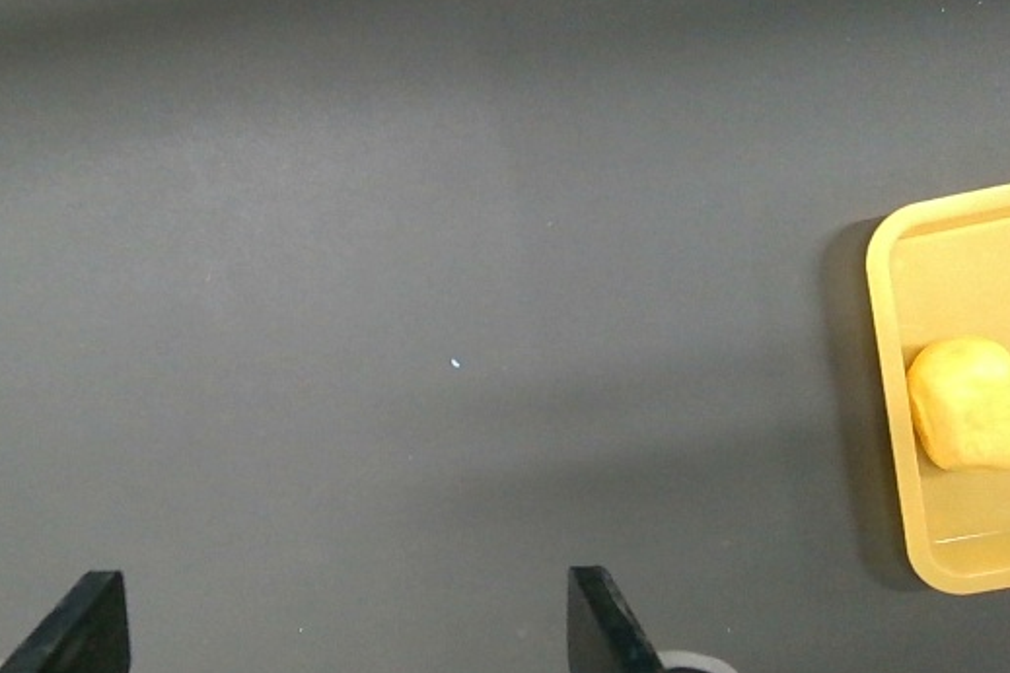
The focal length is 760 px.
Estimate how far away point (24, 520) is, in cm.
55.3
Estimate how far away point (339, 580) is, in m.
0.548
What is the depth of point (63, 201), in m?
0.527
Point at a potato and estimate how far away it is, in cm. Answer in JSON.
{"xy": [964, 401], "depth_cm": 46.8}
